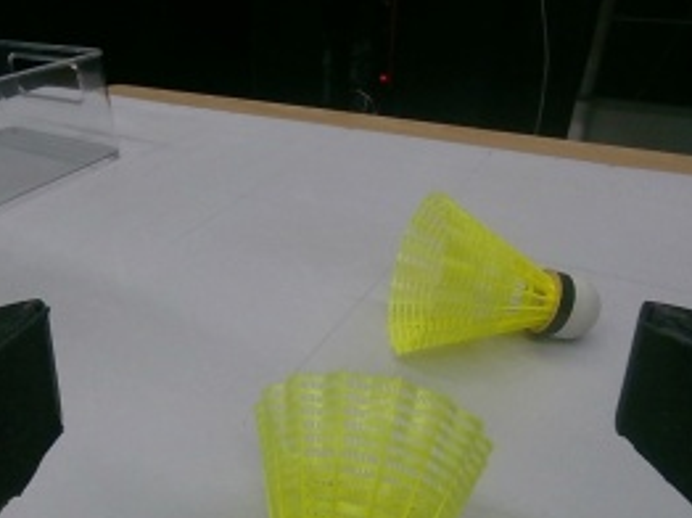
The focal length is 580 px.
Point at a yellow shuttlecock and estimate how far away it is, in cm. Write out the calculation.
Pixel: (373, 447)
Endpoints: (268, 496), (468, 496)
Span in pixels = 468 - 268 = 200 px
Real span ~ 4.9 cm
Distance = focal length * real span / span in pixels = 580 * 4.9 / 200 = 14.2 cm
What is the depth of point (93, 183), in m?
0.401
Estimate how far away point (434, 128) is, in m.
0.479
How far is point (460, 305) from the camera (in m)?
0.214
